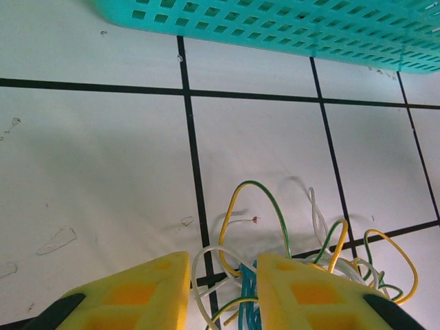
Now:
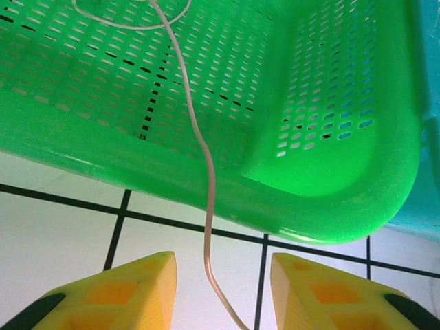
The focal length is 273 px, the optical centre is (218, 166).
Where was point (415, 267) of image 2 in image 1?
[271, 91]
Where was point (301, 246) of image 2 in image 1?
[43, 81]
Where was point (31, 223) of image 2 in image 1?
out of view
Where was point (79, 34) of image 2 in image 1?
out of view
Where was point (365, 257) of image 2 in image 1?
[180, 86]
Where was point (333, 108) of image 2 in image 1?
out of view
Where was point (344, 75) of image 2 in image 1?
out of view
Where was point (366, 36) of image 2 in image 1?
out of view
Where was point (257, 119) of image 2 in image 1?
out of view
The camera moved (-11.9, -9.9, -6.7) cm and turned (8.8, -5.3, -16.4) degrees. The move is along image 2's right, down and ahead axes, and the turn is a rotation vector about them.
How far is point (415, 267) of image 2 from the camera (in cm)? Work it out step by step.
Same point in image 1: (271, 91)
Lens distortion: small
Corrected for the turn = (271, 91) rotated by (-8.8, 5.3, 16.4) degrees = (309, 154)
Disparity in y = 154 - 267 = -113 px
Pixels from centre = 154 - 166 = -12 px
Depth = (focal length * move down - pixels from centre * move ahead) / disparity = (273 * (-9.9) - (-12) * (-6.7)) / (-113) = (-2702.7 - 80.4) / (-113) = -2783.1 / (-113) = 24.6 cm
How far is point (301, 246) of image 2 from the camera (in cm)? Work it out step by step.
Same point in image 1: (43, 81)
Lens distortion: small
Corrected for the turn = (43, 81) rotated by (-8.8, 5.3, 16.4) degrees = (105, 90)
Disparity in x = 105 - 301 = -196 px
Pixels from centre = 105 - 218 = -113 px
Depth = (focal length * move right - pixels from centre * move ahead) / disparity = (273 * (-11.9) - (-113) * (-6.7)) / (-196) = (-3248.7 - 757.1) / (-196) = -4005.8 / (-196) = 20.4 cm
